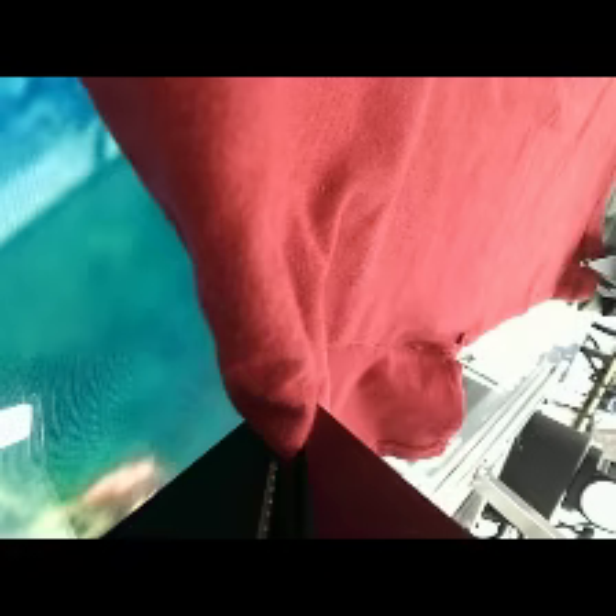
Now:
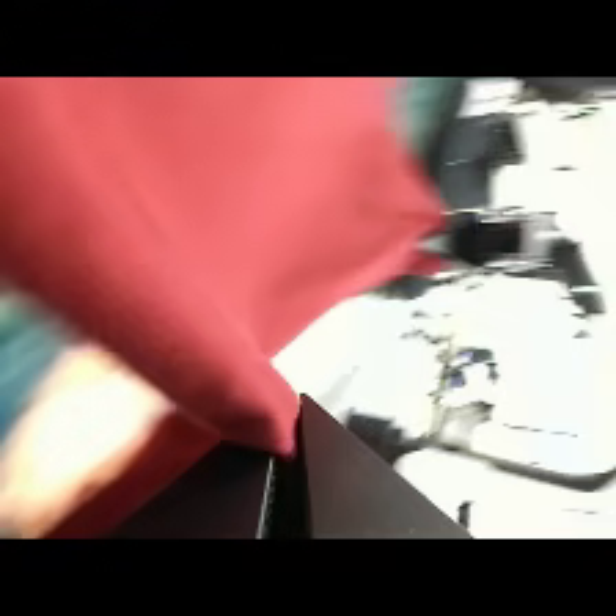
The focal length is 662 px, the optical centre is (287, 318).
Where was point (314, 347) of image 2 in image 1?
[531, 336]
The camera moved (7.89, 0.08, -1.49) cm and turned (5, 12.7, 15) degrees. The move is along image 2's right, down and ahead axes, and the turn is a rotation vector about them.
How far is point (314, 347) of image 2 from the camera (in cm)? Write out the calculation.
Match in image 1: (531, 336)
Lens distortion: small
Without the rotation = (531, 336) rotated by (-5, -12.7, -15) degrees = (380, 349)
Disparity in x = 380 - 314 = 66 px
Pixels from centre = 380 - 287 = 93 px
Depth = (focal length * move right - pixels from centre * move ahead) / disparity = (662 * 7.89 - 93 * (-1.49)) / 66 = (5223.18 - (-138.57)) / 66 = 5361.75 / 66 = 81.2 cm
